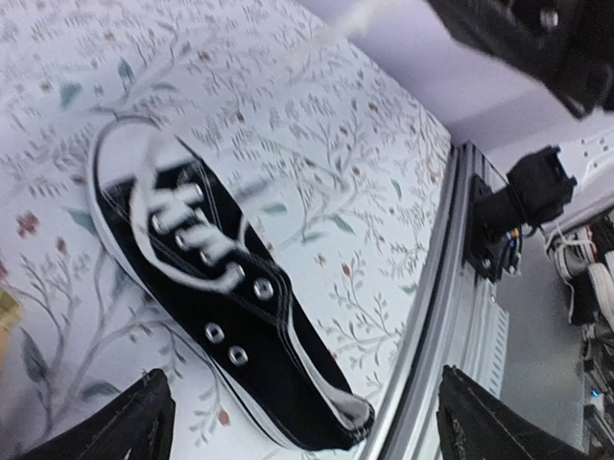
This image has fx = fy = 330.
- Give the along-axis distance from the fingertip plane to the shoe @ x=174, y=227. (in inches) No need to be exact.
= 4
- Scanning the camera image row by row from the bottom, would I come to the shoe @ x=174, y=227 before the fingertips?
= no
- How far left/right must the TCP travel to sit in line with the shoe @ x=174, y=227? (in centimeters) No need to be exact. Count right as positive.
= -7
